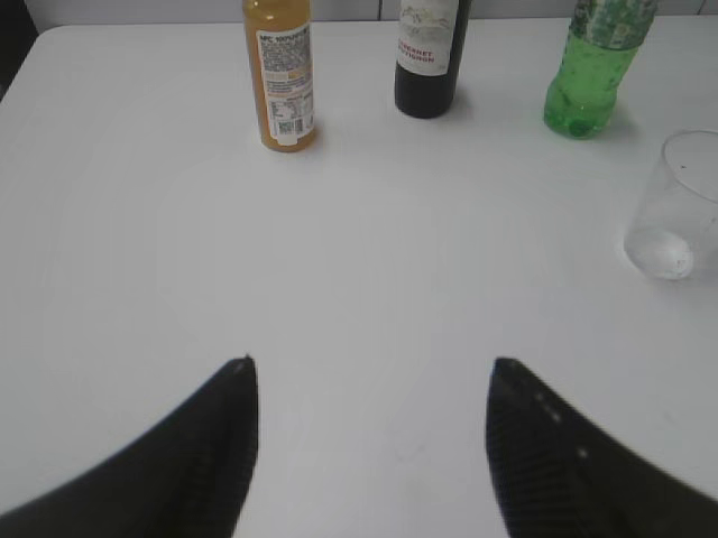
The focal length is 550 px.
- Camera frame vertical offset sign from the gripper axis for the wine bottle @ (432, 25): up
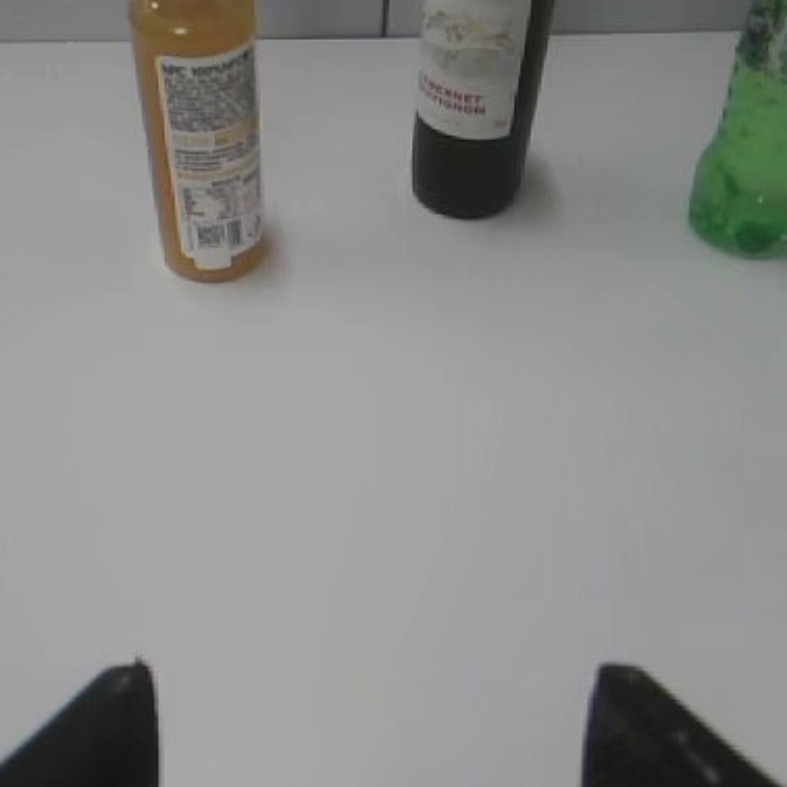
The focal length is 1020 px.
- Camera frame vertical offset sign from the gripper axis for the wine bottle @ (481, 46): up
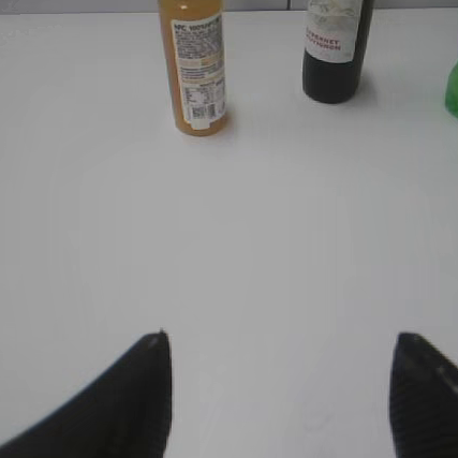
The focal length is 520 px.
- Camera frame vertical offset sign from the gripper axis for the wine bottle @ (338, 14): up
